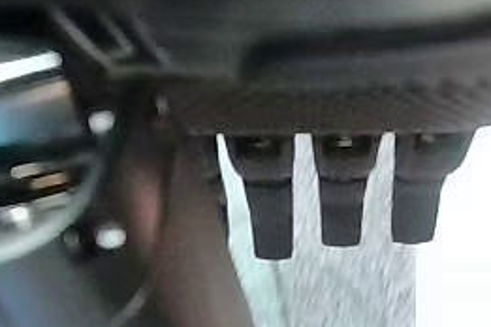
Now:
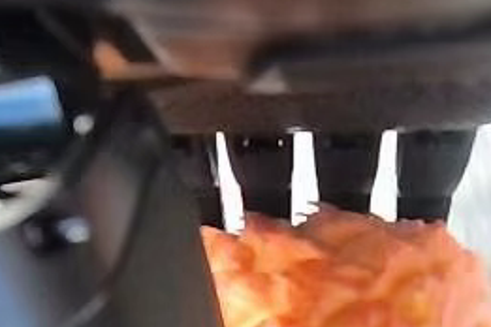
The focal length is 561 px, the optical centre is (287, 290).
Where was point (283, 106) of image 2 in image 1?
on the gripper
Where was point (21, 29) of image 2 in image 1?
on the gripper
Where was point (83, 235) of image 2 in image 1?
moved
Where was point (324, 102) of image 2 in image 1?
on the gripper
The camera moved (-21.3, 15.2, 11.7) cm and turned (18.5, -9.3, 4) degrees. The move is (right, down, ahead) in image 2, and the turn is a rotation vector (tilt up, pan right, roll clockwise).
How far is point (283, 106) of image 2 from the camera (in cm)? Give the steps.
Same point in image 1: it moves with the camera, so can't triangulate
Estimated depth ≈ 7.0 cm
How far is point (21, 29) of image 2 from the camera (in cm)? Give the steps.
Same point in image 1: it moves with the camera, so can't triangulate
Estimated depth ≈ 4.7 cm
